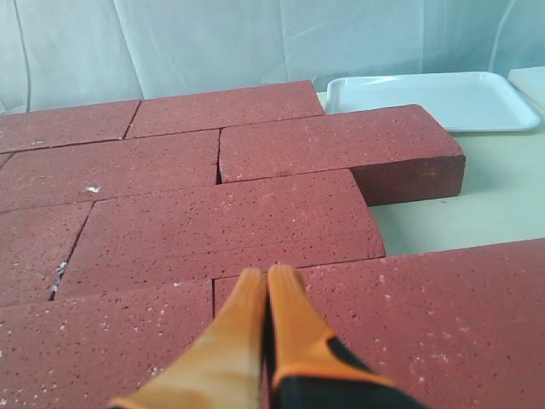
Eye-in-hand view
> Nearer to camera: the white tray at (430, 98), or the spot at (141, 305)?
spot at (141, 305)
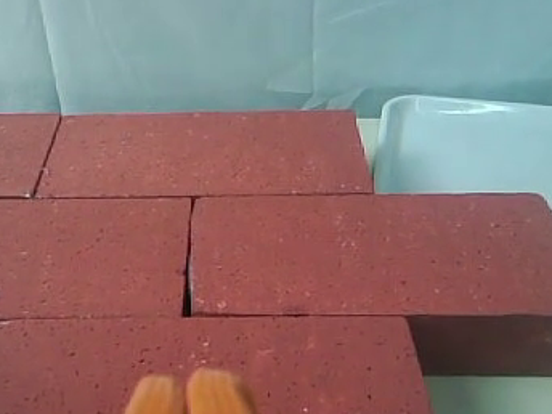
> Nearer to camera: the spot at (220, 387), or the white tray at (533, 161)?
spot at (220, 387)
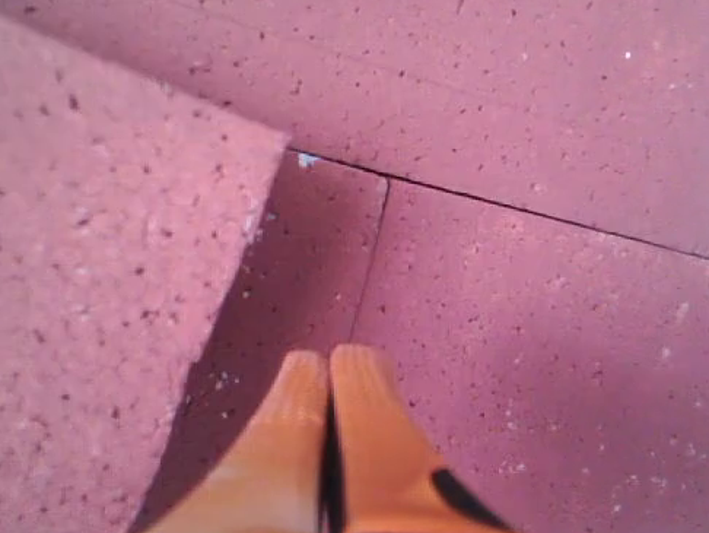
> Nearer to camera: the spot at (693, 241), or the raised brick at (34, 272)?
raised brick at (34, 272)
